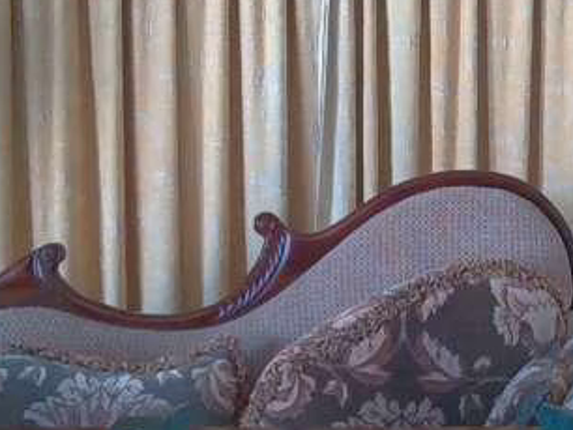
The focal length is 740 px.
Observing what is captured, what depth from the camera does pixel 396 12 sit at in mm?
2416

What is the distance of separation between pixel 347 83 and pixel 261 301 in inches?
34.15

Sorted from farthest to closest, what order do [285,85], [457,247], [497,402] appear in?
[285,85] → [457,247] → [497,402]

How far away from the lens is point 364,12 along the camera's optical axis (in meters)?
2.408

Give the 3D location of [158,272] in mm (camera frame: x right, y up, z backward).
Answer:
(-418, -190, -2436)

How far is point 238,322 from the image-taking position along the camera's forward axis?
1.876 m

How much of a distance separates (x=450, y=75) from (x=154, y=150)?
1.004 metres

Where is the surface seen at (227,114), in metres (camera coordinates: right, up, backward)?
(-0.188, 0.324, -2.417)

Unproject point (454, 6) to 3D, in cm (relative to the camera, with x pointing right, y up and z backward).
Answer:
(55.5, 68.9, -241.7)

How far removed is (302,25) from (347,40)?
153mm

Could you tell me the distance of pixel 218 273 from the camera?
244.9cm

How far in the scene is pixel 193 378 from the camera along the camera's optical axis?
1668 millimetres

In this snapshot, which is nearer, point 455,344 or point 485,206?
point 455,344

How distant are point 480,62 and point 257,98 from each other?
747 mm

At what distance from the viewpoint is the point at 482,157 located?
7.919 ft

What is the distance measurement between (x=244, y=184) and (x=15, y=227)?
77.4 cm

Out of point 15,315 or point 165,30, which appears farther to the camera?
point 165,30

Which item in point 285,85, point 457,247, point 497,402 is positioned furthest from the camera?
point 285,85

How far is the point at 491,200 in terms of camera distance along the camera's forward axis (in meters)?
1.845

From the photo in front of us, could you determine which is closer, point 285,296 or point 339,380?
point 339,380

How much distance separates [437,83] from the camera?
7.985 feet

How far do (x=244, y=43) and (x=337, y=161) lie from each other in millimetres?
486

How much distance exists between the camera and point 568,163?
7.865 ft
